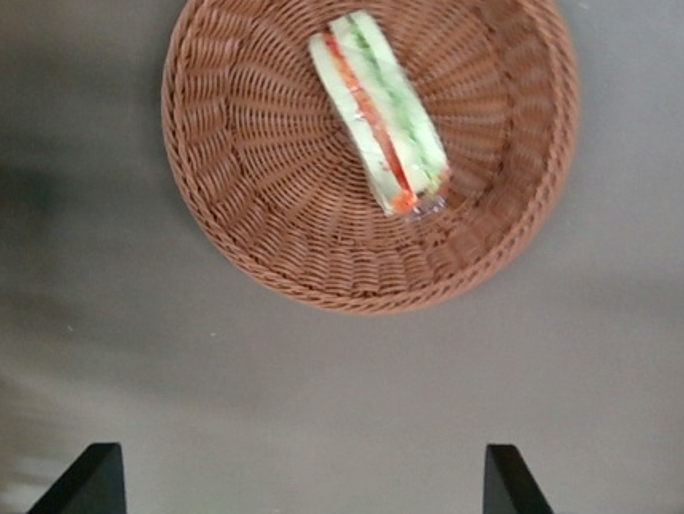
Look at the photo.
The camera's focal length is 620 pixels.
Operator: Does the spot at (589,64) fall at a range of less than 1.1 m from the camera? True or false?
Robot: true
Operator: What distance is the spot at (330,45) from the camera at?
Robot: The camera is 42.9 cm from the spot at (330,45).
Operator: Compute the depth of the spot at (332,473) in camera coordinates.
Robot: That's 62.1 cm.
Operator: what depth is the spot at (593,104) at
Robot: Depth: 47.1 cm.
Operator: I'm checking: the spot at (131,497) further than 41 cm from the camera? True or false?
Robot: true
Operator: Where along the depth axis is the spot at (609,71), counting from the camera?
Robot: Somewhere near 46.1 cm.
